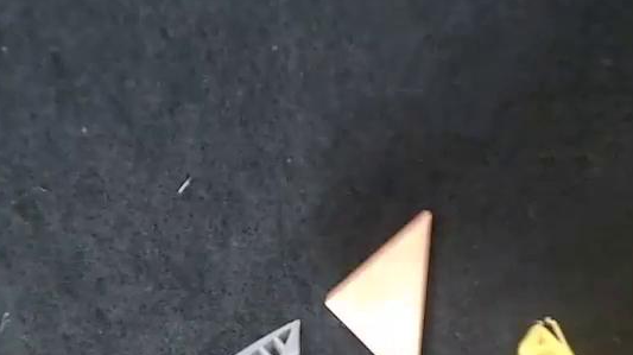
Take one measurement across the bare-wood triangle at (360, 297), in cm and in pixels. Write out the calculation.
Actual size: about 2.6 cm
Edge pixels: (326, 295), (424, 303)
Size in pixels = sqrt((424 - 326)^2 + (303 - 295)^2) = 98 px
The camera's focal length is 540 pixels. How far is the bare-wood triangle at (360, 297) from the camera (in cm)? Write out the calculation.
Distance from the camera = focal length * actual size / size in pixels = 540 * 2.6 / 98 = 14.3 cm
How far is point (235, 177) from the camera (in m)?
0.133
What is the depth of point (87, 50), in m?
0.125
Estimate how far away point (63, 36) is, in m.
0.124
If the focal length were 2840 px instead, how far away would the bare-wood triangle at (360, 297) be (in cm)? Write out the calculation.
Distance from the camera = focal length * actual size / size in pixels = 2840 * 2.6 / 98 = 75.3 cm
